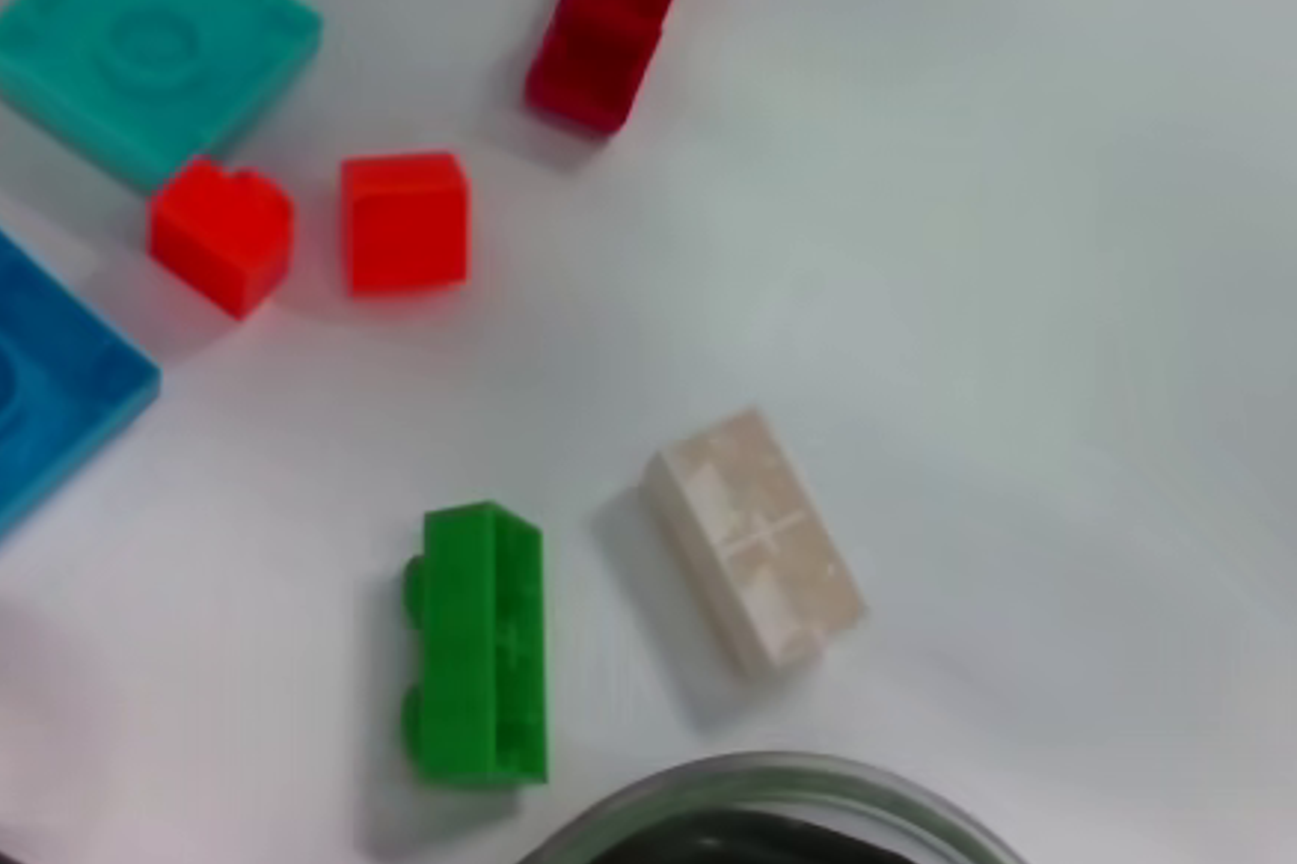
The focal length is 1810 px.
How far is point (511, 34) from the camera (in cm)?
27.1
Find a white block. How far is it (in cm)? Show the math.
Position in the image: (770, 574)
Edges: (695, 437), (813, 657)
Size in the image = √((813 − 695)² + (657 − 437)²) = 250 px
Actual size ≈ 3.2 cm
Distance = focal length × actual size / size in the image = 1810 × 3.2 / 250 = 23.2 cm
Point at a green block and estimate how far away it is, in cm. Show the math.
Position in the image: (473, 589)
Edges: (470, 506), (475, 785)
Size in the image = √((475 − 470)² + (785 − 506)²) = 279 px
Actual size ≈ 3.3 cm
Distance = focal length × actual size / size in the image = 1810 × 3.3 / 279 = 21.4 cm
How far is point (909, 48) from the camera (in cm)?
29.0
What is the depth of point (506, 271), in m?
0.254
